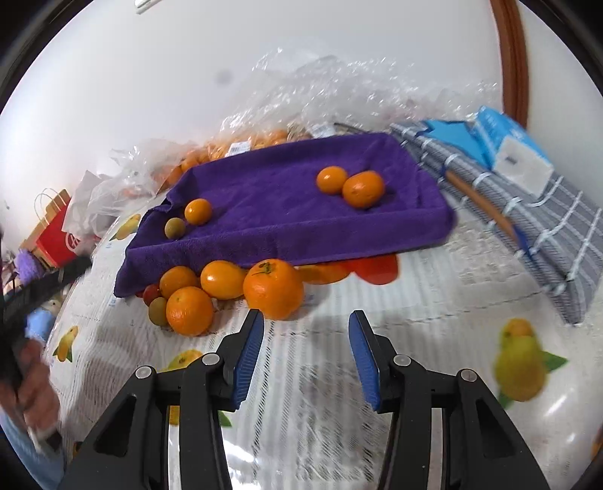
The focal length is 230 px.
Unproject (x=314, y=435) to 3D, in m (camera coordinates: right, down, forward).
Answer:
(0.004, 0.100, 0.101)

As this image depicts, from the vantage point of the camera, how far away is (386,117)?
343 millimetres

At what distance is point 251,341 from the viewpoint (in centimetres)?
9.2

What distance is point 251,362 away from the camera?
0.09 m

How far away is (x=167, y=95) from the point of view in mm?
370

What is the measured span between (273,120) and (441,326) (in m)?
0.43

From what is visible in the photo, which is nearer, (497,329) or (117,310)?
(497,329)

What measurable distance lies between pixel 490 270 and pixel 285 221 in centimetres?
19.9

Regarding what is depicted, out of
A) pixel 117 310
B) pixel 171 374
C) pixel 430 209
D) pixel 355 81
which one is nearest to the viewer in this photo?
pixel 171 374

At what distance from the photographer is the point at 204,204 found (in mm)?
253

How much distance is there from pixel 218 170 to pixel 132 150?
0.543 feet

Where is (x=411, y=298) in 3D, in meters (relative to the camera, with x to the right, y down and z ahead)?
(0.075, 0.030, 0.153)

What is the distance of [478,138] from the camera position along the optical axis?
0.817 feet

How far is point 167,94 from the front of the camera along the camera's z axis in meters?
0.37

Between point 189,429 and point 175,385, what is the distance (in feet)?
0.08

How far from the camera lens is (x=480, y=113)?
23.6 centimetres

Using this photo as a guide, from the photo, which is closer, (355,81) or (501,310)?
(501,310)

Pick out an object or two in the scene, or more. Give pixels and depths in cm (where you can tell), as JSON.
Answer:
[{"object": "blue tissue pack", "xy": [516, 151]}, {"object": "grey checked cloth", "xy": [543, 226]}, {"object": "purple towel", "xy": [286, 211], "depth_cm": 24.5}, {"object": "orange", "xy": [198, 211], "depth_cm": 24.8}, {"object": "tablecloth", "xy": [415, 320], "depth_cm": 14.0}, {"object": "small green fruit", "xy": [174, 227], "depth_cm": 24.4}]
